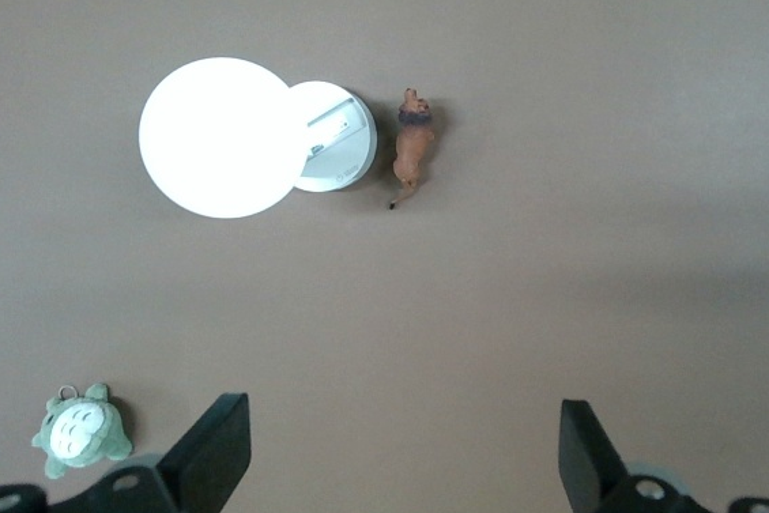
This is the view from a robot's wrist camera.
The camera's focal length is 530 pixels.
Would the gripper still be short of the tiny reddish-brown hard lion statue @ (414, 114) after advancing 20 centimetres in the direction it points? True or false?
True
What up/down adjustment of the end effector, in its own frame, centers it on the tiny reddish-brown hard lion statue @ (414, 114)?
Up by 14.2 centimetres
